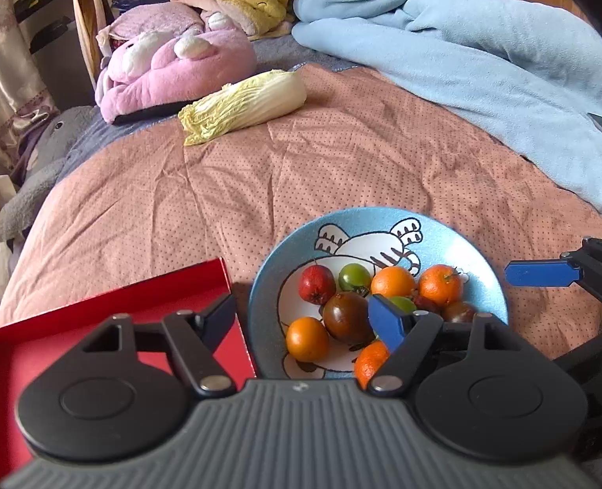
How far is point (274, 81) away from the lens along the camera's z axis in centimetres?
39.3

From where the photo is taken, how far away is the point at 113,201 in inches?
13.54

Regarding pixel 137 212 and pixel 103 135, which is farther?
pixel 103 135

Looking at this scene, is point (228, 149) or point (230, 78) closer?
point (228, 149)

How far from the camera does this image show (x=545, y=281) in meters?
0.145

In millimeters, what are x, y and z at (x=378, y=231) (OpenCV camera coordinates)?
(73, -12, 269)

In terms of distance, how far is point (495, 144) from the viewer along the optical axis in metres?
0.353

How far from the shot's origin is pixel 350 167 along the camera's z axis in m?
0.329

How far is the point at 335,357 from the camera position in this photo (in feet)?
0.677

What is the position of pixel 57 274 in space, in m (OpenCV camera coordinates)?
(-0.301, 0.043, 0.268)

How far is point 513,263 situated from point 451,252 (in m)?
0.074

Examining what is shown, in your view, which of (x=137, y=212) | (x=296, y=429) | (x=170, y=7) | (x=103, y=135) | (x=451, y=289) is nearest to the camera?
(x=296, y=429)

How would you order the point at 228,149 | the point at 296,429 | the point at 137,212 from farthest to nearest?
the point at 228,149 > the point at 137,212 > the point at 296,429

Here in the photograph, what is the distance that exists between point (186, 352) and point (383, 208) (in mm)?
229

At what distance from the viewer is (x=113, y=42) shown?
2.530 ft

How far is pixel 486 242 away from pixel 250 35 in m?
1.093

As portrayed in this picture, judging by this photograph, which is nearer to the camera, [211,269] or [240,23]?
[211,269]

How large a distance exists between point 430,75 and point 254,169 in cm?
32.4

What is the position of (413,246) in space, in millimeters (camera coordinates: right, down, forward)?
(105, 3, 260)

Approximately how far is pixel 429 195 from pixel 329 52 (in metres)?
0.541

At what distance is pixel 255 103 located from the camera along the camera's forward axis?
401 mm

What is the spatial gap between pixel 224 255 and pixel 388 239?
157 millimetres

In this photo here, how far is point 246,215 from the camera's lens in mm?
306
